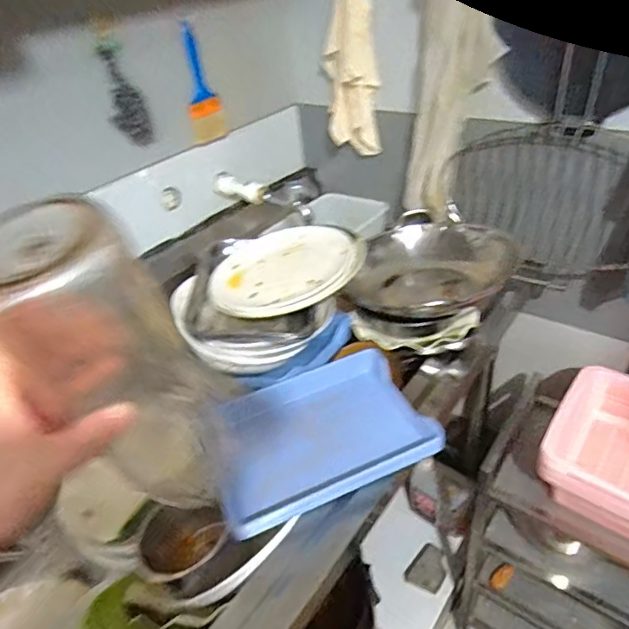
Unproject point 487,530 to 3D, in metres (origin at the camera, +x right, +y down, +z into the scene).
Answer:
(0.389, 0.484, 1.125)

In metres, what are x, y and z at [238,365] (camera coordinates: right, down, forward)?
(-0.129, 0.087, 0.843)

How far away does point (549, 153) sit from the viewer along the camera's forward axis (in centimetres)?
93.4

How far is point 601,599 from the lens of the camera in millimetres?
1083

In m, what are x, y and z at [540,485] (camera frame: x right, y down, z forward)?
(0.449, 0.339, 0.994)

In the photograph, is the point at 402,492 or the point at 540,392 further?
the point at 402,492

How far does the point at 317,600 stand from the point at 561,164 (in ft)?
2.750

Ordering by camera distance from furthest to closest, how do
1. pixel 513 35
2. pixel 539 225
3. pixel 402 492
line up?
pixel 402 492 > pixel 539 225 > pixel 513 35

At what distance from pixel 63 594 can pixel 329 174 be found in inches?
42.15

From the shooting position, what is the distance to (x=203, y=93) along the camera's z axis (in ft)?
3.489

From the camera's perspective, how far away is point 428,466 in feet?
4.625

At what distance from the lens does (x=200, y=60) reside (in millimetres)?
1048

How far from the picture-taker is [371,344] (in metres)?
0.816

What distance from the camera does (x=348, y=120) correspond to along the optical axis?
115.9cm

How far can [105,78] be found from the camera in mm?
855

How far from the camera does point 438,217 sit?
1064 mm

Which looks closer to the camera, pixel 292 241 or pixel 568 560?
pixel 292 241

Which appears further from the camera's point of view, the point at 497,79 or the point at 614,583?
the point at 614,583

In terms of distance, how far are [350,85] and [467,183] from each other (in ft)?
1.115

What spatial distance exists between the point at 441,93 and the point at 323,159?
1.370 feet

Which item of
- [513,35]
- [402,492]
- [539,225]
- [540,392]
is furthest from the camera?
[402,492]

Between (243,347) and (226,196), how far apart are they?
47.1cm

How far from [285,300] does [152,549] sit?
1.346 ft
